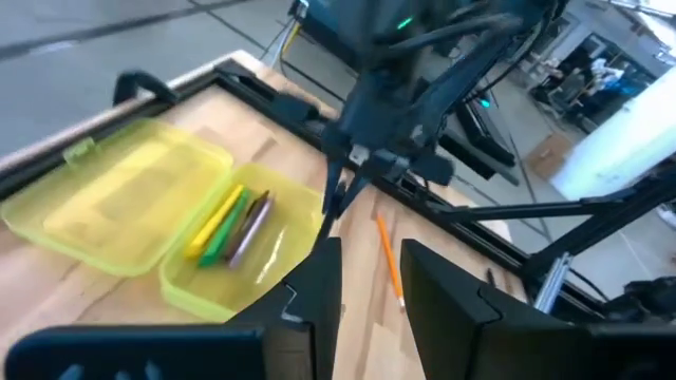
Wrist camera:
1. how much to nudge the hand left or right for the yellow pen at (198,244)
In the left-right direction, the yellow pen at (198,244) is displaced from the claw by 0.171 m to the left.
2. Which way to the green pen at (219,241) from the tool tip, left or right?
Relative to my fingers, the green pen at (219,241) is on my left.
